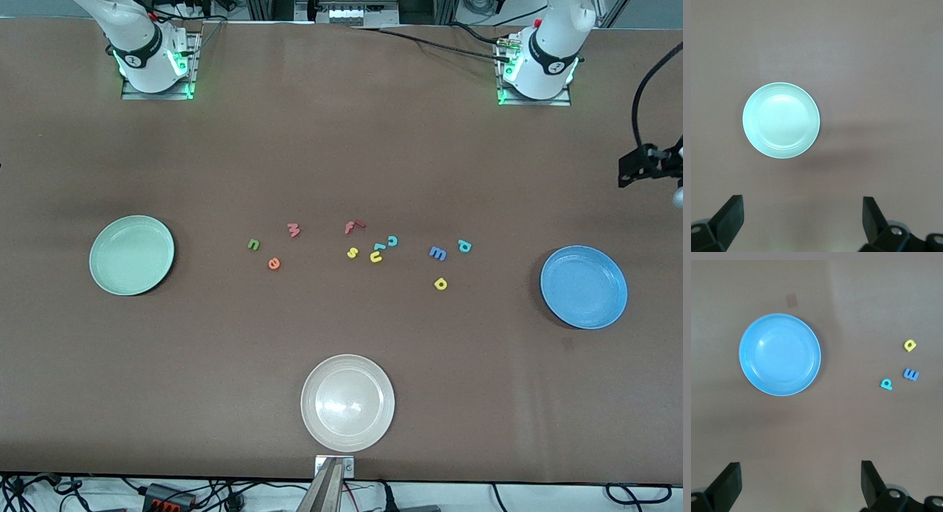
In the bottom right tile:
Q1. Is the blue plate at [779, 355] more than 10 cm in width? Reply YES or NO.
A1. YES

Q2. What's the depth of the blue plate at [779, 355] in this frame?
A2. 51 cm

